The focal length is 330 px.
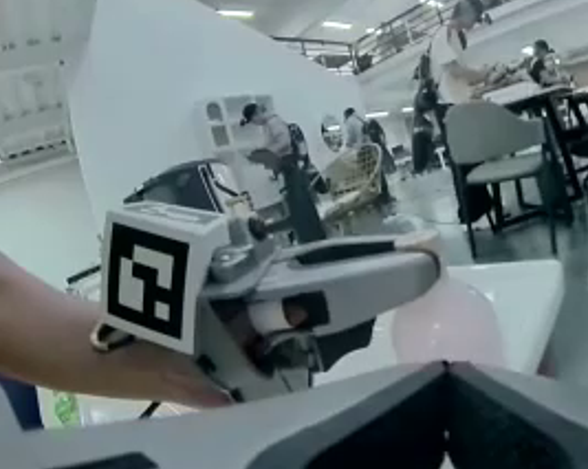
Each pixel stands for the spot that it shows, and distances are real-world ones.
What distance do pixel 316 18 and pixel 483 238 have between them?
7763 millimetres

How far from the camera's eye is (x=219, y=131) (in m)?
4.00

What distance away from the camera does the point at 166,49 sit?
12.242 ft

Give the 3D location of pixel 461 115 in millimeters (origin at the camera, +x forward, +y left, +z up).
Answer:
(1221, -671, 510)

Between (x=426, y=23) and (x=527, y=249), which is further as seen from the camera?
(x=426, y=23)

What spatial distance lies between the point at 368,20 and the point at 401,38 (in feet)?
4.09

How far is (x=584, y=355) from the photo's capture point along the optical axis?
63.0 centimetres

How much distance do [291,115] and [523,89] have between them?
11.930ft

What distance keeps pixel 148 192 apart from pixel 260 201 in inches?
59.95

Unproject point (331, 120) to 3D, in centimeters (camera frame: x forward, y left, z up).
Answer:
(508.3, -49.8, 176.0)

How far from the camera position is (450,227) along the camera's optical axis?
2419mm

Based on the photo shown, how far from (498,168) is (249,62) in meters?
4.00

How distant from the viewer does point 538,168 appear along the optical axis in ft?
3.70

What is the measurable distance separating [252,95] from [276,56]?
867 mm

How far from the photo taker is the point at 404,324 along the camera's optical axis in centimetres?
20.2

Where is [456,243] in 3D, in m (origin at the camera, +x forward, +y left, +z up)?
(2.006, -1.039, -0.076)

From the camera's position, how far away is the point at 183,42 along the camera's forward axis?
12.693 feet

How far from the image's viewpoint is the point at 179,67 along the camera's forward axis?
12.552 feet

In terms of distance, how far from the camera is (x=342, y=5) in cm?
686.1
